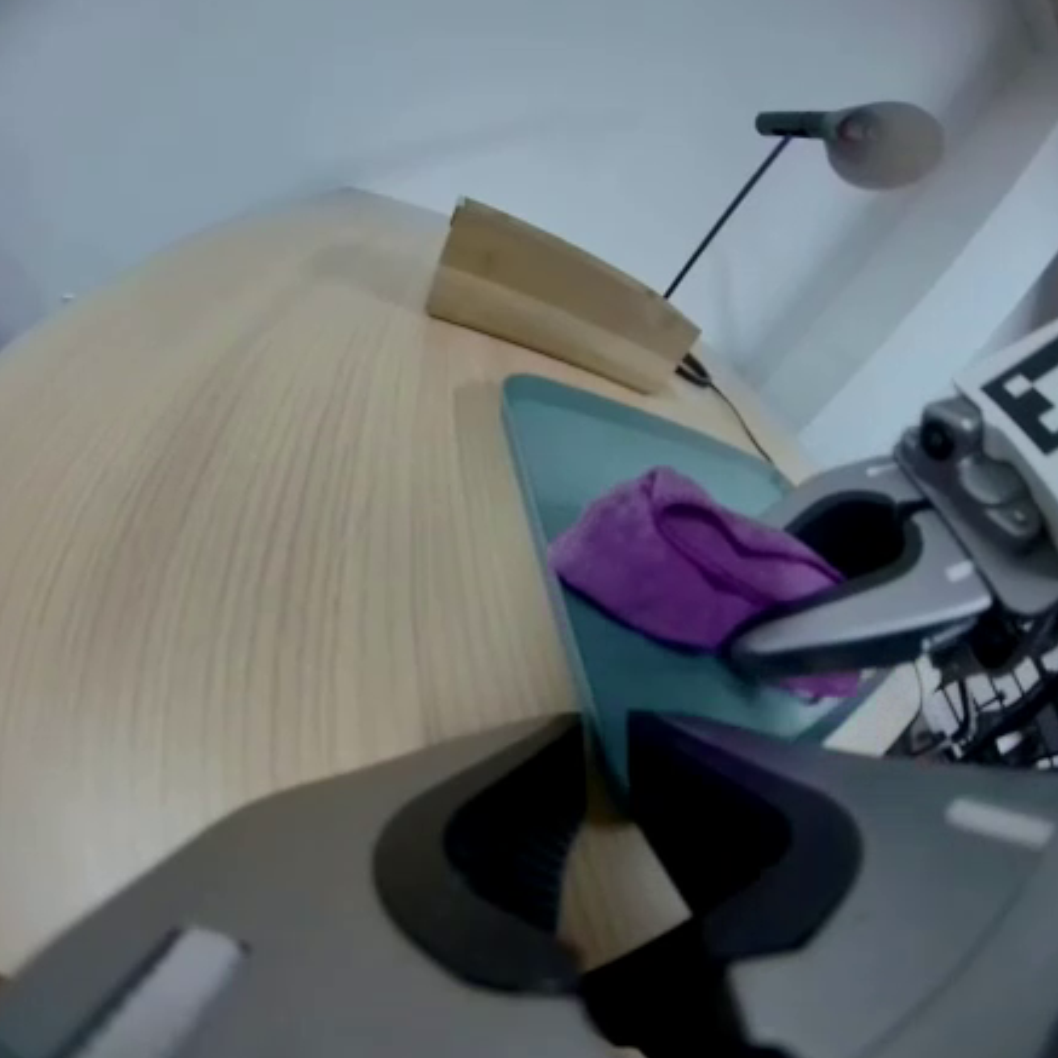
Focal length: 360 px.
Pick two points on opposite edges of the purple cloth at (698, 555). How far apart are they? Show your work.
Physical span ≈ 5.6 cm
Edge pixels: (653, 637), (725, 508)
Span in the image = √((725 − 653)² + (637 − 508)²) = 148 px
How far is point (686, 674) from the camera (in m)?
0.144
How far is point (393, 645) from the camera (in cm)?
9.6
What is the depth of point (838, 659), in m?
0.113
